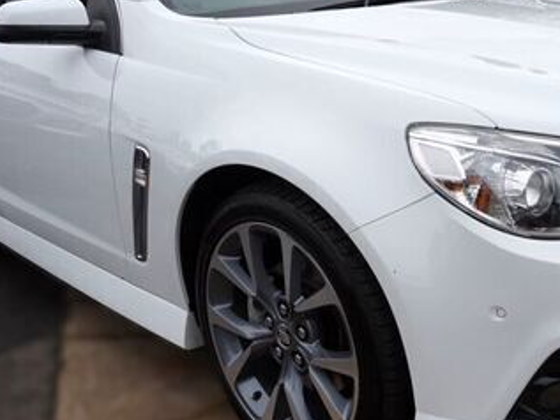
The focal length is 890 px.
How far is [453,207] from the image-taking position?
173 cm

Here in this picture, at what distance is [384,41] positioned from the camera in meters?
2.14

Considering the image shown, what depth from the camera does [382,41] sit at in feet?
7.01

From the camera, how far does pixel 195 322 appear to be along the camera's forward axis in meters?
2.49

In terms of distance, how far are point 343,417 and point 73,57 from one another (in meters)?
1.34

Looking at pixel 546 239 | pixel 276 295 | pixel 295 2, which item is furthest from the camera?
pixel 295 2

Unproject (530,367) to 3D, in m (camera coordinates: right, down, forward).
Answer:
(0.49, 0.31, 1.72)

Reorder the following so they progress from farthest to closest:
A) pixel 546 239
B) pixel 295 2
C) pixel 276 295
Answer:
pixel 295 2 > pixel 276 295 > pixel 546 239

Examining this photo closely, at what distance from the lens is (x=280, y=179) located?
207cm

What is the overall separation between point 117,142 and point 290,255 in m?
0.68

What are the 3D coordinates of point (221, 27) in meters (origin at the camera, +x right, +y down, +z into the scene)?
(-0.15, -0.47, 2.33)

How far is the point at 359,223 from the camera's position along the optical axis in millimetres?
1838

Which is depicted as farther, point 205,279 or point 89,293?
point 89,293

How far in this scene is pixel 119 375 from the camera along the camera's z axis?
2.94 metres

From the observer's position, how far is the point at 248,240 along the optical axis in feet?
7.19

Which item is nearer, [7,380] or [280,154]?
[280,154]

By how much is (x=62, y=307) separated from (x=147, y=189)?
1.27 m

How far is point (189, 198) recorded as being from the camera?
2316mm

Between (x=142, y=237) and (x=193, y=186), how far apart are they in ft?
1.04

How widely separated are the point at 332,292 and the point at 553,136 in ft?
1.91

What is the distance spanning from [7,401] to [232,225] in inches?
42.1

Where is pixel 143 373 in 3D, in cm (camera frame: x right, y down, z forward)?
(-43, 52, 293)

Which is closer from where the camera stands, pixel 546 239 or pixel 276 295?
pixel 546 239
